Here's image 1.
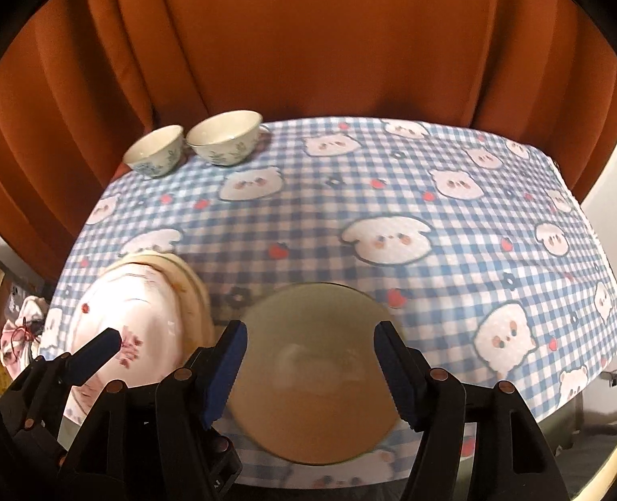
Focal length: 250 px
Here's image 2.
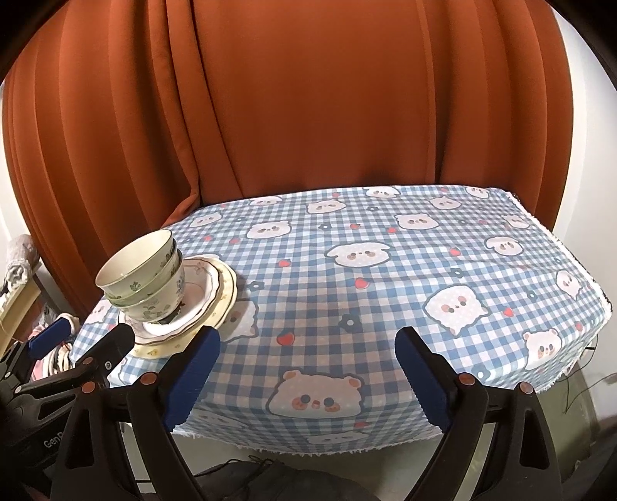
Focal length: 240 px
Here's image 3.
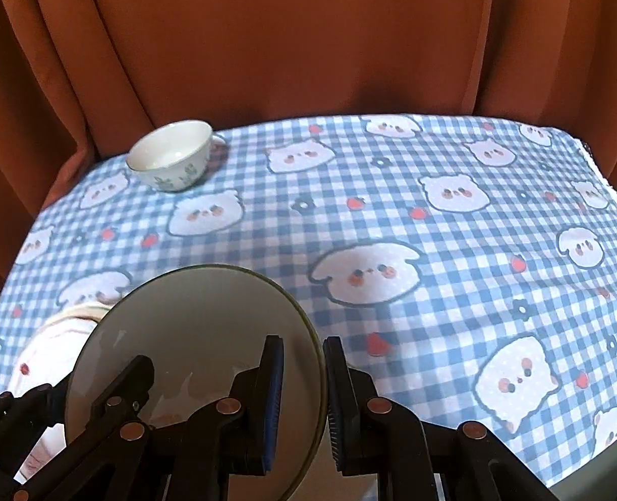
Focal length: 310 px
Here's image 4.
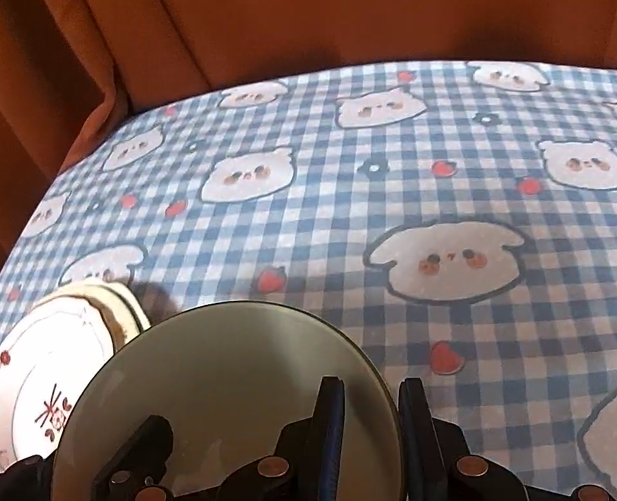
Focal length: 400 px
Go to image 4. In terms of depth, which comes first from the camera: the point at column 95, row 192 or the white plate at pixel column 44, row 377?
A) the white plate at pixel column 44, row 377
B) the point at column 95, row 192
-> A)
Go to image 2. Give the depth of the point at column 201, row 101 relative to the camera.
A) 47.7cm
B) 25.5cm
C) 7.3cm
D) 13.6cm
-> A)
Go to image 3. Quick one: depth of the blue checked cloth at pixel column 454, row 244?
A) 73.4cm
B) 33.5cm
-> B)
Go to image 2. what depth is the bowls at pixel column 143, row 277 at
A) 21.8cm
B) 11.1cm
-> A)
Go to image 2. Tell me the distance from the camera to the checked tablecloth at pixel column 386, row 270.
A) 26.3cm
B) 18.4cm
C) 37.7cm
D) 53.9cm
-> C)
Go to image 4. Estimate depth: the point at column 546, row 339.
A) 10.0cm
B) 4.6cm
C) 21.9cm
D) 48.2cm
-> C)
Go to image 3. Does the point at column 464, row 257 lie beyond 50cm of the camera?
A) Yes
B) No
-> B)
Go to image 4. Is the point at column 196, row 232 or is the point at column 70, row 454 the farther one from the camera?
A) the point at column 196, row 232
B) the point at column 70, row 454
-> A)
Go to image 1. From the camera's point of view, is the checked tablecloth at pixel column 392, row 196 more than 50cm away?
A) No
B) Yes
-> A)
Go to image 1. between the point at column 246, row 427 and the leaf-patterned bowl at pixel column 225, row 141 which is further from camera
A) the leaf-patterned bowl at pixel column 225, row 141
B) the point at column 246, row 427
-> A)
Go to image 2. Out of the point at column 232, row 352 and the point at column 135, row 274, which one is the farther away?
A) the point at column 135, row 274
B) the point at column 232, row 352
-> B)
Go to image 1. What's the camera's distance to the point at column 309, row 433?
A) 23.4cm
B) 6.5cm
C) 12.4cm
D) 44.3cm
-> C)
